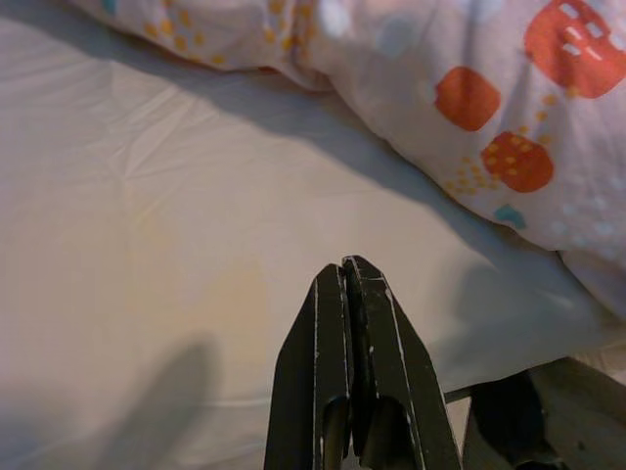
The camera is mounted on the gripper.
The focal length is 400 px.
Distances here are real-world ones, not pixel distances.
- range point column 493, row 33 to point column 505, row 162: 5.9 cm
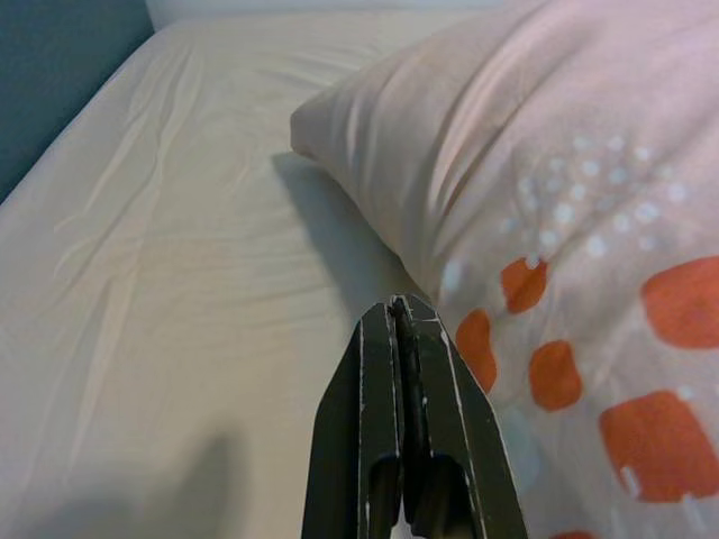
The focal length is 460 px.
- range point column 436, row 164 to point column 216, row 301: 18.5 cm
